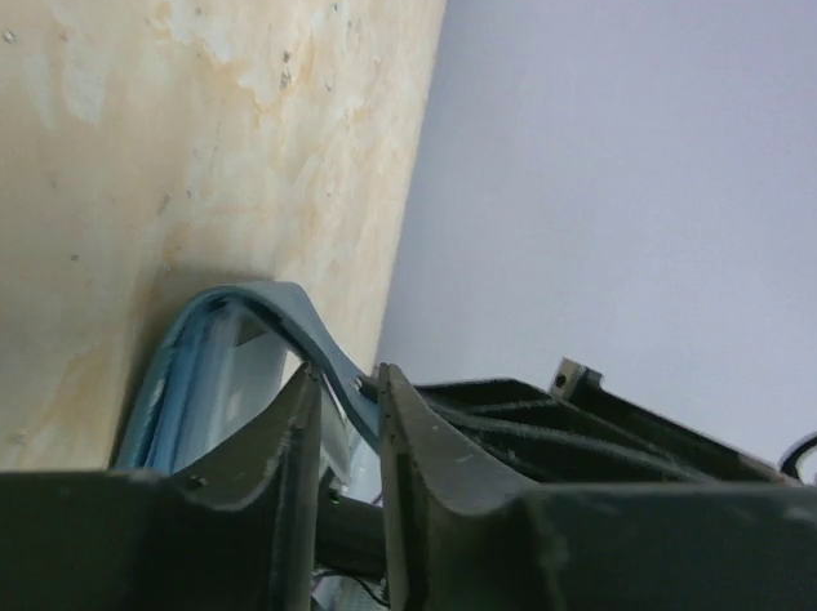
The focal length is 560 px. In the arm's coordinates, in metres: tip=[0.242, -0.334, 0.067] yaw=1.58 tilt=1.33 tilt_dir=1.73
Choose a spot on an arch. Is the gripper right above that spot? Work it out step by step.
Arch: pixel (218, 366)
Where the gripper would land: (165, 338)
Error right in the image ≈ 0.013 m
Error up in the image ≈ -0.024 m
Image right, in the arm's axes = (cos(yaw), sin(yaw)) = (cos(1.58), sin(1.58)) = (-0.009, 1.000)
Image up, in the arm's axes = (-sin(yaw), cos(yaw)) = (-1.000, -0.009)
Move = error right × image right + error up × image up = 0.013 × (-0.009, 1.000) + (-0.024) × (-1.000, -0.009) = (0.024, 0.013) m
Goal = tip + move = (0.242, -0.334) + (0.024, 0.013) = (0.266, -0.321) m
Length of the move = √(0.024² + 0.013²) = 0.027 m
Lined up (within 0.02 m)? 0.027 ≥ 0.02, so no
